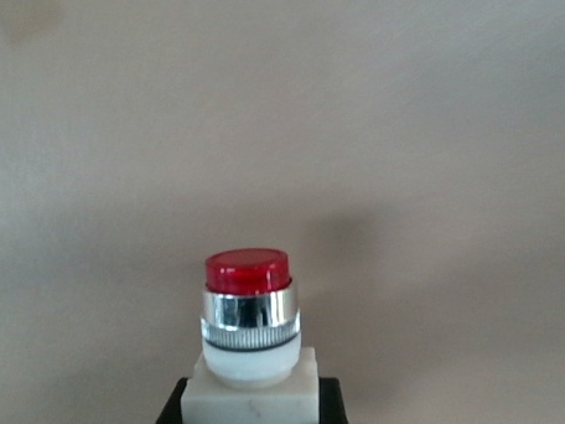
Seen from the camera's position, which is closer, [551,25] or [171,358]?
[551,25]

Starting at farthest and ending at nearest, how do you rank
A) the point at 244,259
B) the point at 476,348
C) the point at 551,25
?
the point at 476,348
the point at 551,25
the point at 244,259

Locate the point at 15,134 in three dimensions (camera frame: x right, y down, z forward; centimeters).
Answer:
(-10.3, -3.0, 18.5)

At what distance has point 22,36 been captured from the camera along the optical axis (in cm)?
17.9

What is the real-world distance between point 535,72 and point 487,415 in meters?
0.140

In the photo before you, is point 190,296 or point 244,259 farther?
point 190,296

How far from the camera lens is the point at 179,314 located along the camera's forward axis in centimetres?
19.6

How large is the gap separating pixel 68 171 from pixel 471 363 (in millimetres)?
180

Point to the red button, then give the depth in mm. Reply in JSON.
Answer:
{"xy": [249, 337], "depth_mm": 132}

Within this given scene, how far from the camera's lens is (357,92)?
179 millimetres

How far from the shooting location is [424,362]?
0.197 meters

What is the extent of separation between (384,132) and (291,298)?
7.8 cm

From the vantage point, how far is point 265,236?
0.621 ft

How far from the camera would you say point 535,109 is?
0.583 ft

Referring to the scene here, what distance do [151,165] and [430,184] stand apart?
107 millimetres

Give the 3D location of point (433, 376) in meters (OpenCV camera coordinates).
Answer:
(0.063, 0.069, 0.198)

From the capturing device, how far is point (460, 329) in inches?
7.62

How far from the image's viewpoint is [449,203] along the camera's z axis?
0.607ft
